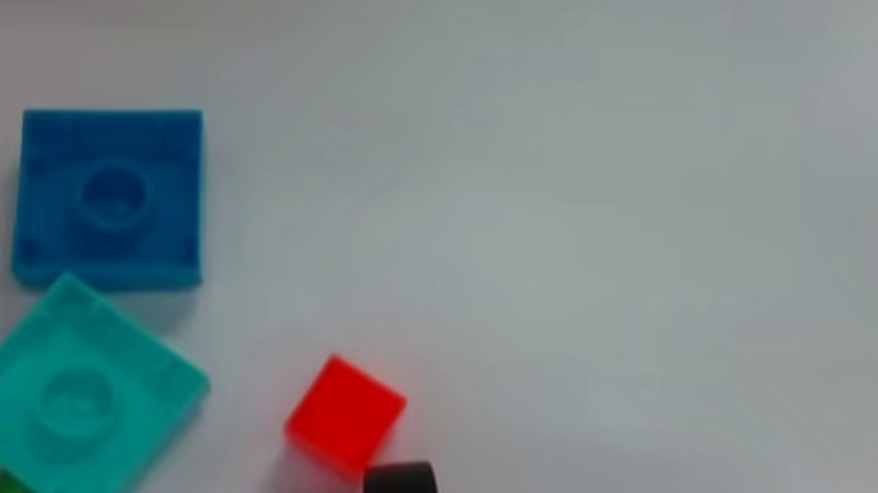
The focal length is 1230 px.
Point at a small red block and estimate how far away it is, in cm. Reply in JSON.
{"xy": [340, 423], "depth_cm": 21.1}
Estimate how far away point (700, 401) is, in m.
0.229
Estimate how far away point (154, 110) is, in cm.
23.1
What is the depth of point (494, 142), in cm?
24.4
